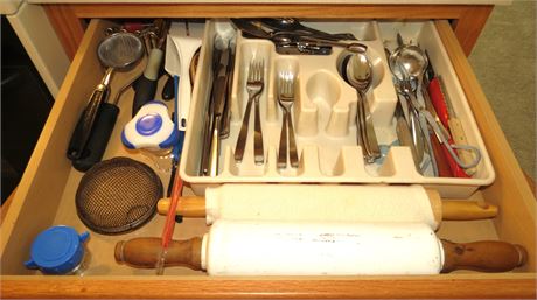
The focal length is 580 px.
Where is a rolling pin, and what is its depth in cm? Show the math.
Position in the image: (321, 249)
Edge pixels: (118, 249), (524, 252)
Size in the image = sqrt((524 - 118)^2 + (252 - 249)^2) = 406 px
Real size ≈ 42.4 cm
Depth = focal length * real size / size in the image = 580 * 42.4 / 406 = 60.6 cm
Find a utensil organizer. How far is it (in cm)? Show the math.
Position in the image: (325, 113)
Edge pixels: (189, 116), (472, 113)
Size in the image = sqrt((472 - 189)^2 + (116 - 113)^2) = 283 px
Real size ≈ 37.1 cm
Depth = focal length * real size / size in the image = 580 * 37.1 / 283 = 76.0 cm
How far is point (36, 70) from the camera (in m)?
0.802
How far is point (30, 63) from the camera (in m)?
0.793
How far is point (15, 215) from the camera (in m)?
0.639
